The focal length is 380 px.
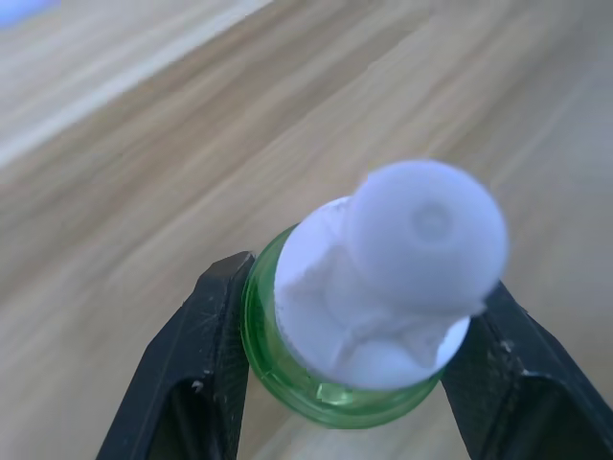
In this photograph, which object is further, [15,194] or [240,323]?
[15,194]

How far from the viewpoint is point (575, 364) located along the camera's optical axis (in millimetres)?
62

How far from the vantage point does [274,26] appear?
0.702ft

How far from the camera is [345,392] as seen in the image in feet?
0.22

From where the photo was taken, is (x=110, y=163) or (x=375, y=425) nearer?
(x=375, y=425)

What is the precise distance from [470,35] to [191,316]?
246 millimetres

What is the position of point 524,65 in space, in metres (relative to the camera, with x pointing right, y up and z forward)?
(0.136, 0.100, 0.228)

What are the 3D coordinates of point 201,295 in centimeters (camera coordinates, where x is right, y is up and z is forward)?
(-1.9, -1.3, 7.3)

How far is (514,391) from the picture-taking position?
0.06m

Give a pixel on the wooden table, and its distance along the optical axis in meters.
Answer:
(145, 192), 0.169 meters

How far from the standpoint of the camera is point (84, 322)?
0.15 metres

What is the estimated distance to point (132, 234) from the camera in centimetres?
16.1

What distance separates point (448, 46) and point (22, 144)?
9.17 inches

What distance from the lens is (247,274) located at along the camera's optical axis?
8.0 cm

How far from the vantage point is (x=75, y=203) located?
0.16m

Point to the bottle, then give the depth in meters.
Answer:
[383, 307], 0.057 meters

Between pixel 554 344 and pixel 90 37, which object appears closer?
pixel 554 344

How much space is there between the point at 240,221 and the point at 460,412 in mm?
120

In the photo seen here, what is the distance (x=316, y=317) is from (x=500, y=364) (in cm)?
3.2
